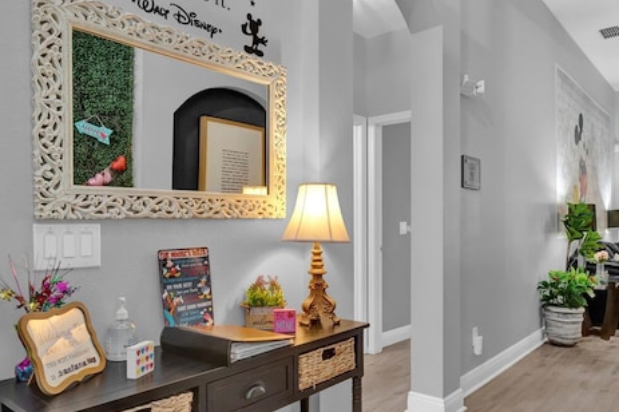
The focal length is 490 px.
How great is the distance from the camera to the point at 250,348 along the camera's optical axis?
4.70ft

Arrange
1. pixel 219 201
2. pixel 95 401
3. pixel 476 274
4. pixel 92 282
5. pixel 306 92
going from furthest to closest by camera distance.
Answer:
1. pixel 476 274
2. pixel 306 92
3. pixel 219 201
4. pixel 92 282
5. pixel 95 401

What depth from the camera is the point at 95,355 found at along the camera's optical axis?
1.29 m

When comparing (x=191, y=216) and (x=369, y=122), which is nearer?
(x=191, y=216)

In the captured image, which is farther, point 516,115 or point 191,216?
point 516,115

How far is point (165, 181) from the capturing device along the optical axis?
1632mm

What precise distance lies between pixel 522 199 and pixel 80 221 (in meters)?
3.88

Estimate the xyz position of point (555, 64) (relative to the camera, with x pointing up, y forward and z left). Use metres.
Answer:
(1.52, 5.30, -2.65)

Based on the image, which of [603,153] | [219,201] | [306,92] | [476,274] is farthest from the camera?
[603,153]

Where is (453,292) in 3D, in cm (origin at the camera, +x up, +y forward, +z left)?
(-55, 311, -92)

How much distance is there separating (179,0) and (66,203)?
795mm

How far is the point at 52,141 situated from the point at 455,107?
2.46m

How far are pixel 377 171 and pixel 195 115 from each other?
3.11 metres

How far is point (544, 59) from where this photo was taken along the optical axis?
5005 millimetres

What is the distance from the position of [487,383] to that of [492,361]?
0.20 meters

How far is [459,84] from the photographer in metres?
3.23

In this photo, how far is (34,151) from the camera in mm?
1341

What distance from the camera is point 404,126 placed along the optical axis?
5.05 metres

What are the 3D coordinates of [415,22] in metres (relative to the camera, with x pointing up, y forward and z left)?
(1.14, 3.10, -0.66)

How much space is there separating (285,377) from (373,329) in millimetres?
3150

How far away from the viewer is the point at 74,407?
3.46ft

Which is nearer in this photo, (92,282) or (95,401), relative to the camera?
(95,401)

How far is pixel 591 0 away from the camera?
196 inches
